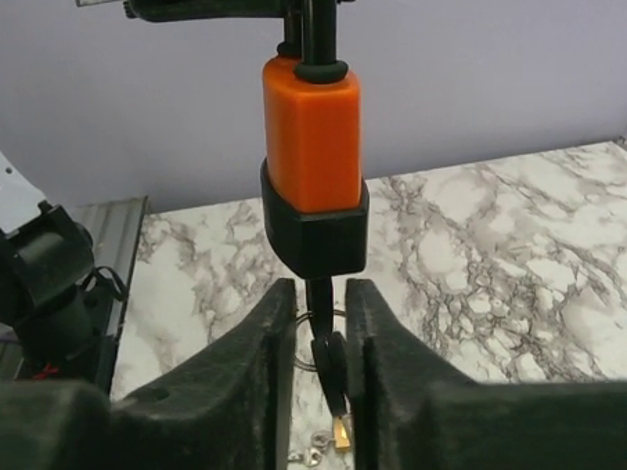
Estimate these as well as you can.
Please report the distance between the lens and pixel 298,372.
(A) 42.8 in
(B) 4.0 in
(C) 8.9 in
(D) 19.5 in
(D)
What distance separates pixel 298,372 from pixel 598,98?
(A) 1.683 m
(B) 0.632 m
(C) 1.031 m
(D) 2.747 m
(B)
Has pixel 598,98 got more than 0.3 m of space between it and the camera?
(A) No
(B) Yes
(B)
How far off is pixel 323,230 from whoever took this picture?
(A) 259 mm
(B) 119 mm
(B)
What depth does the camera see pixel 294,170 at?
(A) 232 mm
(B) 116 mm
(B)
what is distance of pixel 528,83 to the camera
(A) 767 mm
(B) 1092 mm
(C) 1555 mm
(A)
